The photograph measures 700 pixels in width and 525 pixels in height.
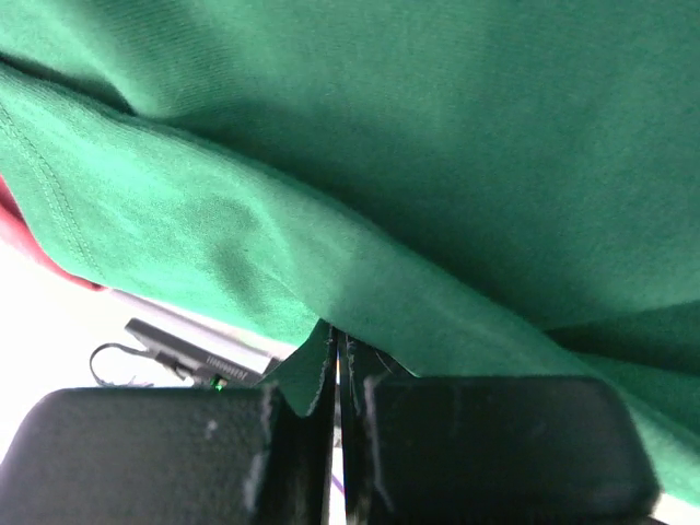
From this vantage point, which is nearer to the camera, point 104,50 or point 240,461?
point 240,461

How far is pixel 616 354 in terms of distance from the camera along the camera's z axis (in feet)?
0.352

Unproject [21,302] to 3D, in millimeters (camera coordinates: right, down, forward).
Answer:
(-314, 36, 404)

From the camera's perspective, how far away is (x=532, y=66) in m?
0.074

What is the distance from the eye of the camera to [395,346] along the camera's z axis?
0.120 m

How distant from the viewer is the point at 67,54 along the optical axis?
0.106 meters

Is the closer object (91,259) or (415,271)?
(415,271)

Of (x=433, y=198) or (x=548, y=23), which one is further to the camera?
(x=433, y=198)

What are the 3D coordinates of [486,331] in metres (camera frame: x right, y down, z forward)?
(0.034, 0.017, 0.107)

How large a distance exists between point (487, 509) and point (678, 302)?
0.088 m

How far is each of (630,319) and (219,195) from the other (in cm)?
10.8

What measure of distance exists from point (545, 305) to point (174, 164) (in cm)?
10.2

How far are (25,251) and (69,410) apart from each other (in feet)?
0.585

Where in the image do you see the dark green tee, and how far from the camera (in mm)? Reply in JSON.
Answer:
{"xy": [439, 164], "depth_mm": 95}

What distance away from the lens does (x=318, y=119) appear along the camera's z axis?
0.100 meters

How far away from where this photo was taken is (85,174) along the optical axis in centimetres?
13.1

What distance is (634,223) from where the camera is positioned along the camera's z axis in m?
0.086

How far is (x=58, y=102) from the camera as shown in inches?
4.42
